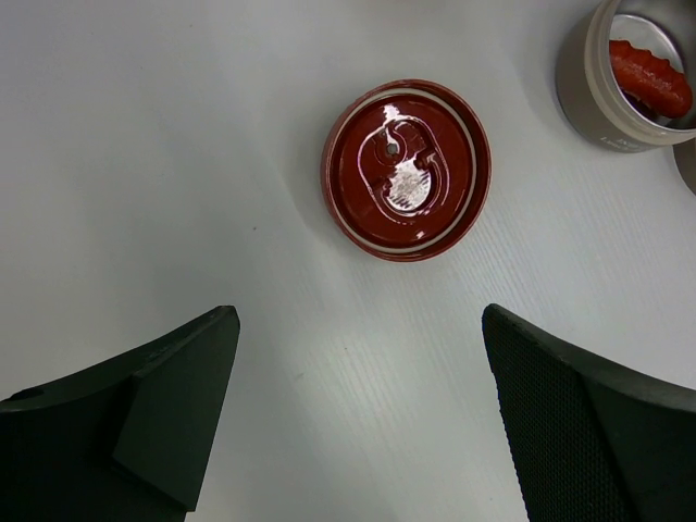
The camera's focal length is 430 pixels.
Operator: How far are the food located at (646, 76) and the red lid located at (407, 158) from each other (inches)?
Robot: Roughly 7.3 in in a straight line.
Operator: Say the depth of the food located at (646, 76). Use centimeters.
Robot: The food located at (646, 76) sits about 30.0 cm away.
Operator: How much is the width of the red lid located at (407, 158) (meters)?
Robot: Looks like 0.116 m.
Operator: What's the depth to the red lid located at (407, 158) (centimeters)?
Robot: I'd say 28.4 cm.
